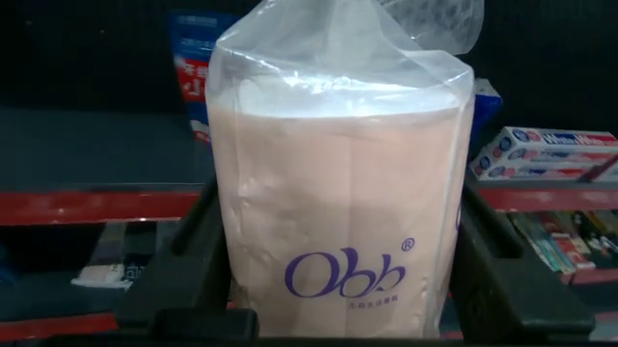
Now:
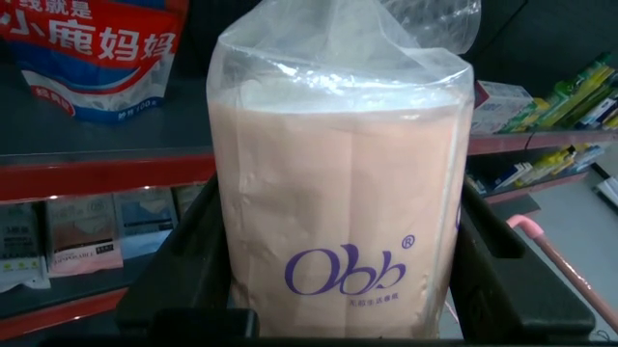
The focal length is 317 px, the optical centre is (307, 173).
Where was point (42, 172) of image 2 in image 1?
[187, 198]
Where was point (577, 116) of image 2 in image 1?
out of view
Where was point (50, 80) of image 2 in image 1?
[200, 126]
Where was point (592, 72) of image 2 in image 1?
out of view
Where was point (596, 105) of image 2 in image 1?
out of view
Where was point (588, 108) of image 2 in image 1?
out of view
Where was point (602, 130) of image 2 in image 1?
out of view
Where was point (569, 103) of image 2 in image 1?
out of view
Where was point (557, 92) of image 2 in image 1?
out of view
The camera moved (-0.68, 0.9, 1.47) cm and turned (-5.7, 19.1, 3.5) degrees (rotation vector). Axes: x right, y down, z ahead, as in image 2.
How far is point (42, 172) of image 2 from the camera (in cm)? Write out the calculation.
Match in image 1: (187, 198)
Lens distortion: small
Corrected for the turn = (187, 198) rotated by (5.7, -19.1, -3.5) degrees = (45, 181)
Disparity in y = 181 - 172 = 9 px, too small to triangulate
Depth by eye: about 29.7 cm
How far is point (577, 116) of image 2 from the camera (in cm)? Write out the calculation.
Match in image 1: out of view, so can't triangulate
Depth by eye: about 101.2 cm
